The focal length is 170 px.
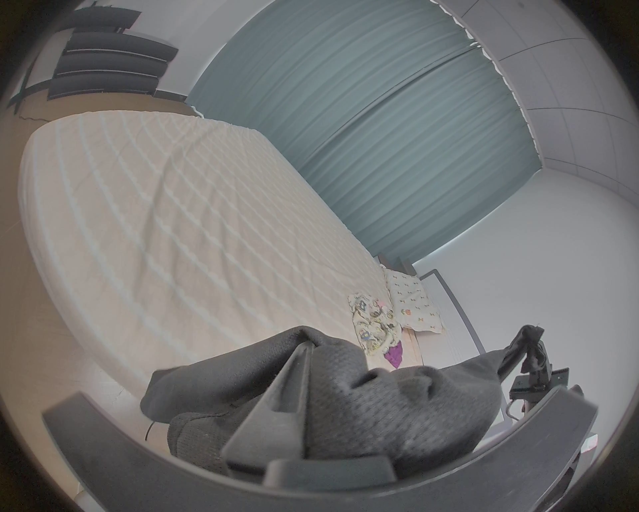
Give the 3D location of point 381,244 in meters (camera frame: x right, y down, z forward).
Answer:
(0.715, -0.134, 1.904)

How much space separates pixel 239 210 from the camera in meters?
0.510

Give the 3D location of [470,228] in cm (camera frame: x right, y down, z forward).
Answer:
(172.3, -30.8, 155.9)

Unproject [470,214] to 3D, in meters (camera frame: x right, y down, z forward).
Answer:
(1.715, -0.465, 1.535)

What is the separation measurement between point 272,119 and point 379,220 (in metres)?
1.523

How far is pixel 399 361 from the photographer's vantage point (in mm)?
739

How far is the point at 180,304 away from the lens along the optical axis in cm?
24.6

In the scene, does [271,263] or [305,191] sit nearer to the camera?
[271,263]

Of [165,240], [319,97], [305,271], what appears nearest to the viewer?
[165,240]

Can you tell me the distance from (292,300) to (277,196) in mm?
516

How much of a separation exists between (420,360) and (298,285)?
3.688 ft

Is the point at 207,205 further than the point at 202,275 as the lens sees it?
Yes

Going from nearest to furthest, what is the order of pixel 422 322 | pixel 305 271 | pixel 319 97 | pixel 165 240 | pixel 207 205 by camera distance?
pixel 165 240
pixel 207 205
pixel 305 271
pixel 422 322
pixel 319 97

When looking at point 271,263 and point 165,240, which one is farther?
point 271,263

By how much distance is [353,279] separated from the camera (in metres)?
0.918

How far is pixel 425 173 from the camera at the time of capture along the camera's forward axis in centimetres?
144.2

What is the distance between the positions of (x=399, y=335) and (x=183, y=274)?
80.0 cm

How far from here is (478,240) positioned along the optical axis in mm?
1379

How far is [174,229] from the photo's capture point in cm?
30.5

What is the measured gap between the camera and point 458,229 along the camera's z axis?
1649 mm

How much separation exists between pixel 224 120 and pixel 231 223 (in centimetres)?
186.3

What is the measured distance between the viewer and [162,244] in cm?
26.7

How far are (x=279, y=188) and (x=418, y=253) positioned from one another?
1.762m
